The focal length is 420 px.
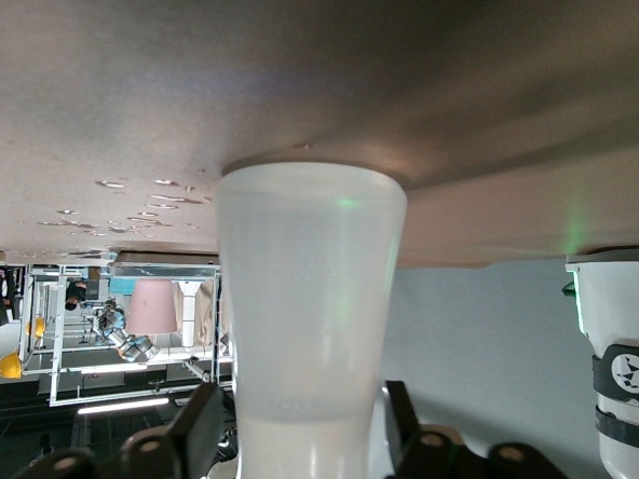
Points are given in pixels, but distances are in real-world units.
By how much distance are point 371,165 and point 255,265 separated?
4.8 cm

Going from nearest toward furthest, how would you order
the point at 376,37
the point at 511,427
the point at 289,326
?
the point at 376,37 → the point at 289,326 → the point at 511,427

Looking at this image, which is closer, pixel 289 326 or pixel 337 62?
pixel 337 62

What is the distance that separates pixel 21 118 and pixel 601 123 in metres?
0.133

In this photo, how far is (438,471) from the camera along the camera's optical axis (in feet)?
0.317

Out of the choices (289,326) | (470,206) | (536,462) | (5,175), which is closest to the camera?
(536,462)

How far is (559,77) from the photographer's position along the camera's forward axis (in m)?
0.072

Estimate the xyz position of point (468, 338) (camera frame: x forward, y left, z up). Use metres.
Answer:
(1.594, -0.579, -0.383)

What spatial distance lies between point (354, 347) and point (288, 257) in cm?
3.6

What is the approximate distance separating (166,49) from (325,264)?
0.076 m

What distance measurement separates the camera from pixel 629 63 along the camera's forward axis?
0.066 m

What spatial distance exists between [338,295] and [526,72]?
0.080 meters

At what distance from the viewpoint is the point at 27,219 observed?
27.9cm

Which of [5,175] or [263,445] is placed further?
[5,175]

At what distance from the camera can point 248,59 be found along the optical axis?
0.069 metres

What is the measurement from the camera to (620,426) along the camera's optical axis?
39.8cm

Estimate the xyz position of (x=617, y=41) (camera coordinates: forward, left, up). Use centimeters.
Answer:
(6.0, -4.4, 2.9)

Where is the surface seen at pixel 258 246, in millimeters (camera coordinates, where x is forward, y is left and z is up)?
(129, 19, -2)

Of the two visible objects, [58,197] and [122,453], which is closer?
[122,453]

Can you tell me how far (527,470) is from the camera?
96 mm

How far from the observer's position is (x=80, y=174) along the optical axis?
152mm

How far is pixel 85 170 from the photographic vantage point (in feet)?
0.480
